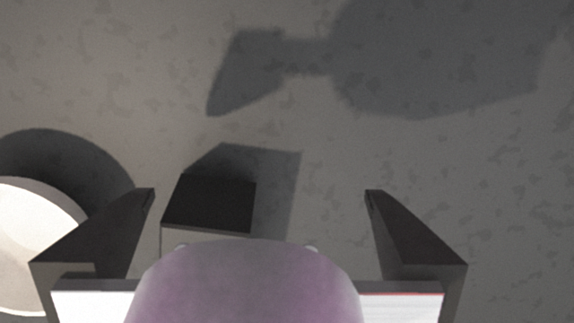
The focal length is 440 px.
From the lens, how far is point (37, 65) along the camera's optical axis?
0.676ft

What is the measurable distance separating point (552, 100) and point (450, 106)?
4.9cm

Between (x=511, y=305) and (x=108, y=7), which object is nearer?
(x=108, y=7)

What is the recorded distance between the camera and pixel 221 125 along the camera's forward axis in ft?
0.721

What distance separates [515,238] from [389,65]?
131 millimetres

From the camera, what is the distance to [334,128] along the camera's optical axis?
22.0cm

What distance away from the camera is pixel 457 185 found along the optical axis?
23.6 cm

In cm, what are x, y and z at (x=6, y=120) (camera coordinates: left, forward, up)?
(14.0, 22.0, 2.0)

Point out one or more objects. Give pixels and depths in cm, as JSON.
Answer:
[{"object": "block", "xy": [206, 211], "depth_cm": 20.6}, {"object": "bowl", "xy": [29, 237], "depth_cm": 25.0}]

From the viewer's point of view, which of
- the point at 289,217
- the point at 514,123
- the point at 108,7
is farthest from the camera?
the point at 289,217

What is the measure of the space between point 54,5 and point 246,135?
0.337 ft

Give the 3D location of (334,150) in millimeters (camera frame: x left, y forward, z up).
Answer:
(-25, 226, 6)

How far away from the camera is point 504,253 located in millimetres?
258

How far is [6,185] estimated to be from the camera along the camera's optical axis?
0.200m

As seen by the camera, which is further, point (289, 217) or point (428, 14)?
point (289, 217)

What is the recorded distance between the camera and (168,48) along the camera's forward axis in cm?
20.1

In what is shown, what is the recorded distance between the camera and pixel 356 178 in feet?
0.768

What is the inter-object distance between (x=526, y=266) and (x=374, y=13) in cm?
17.9
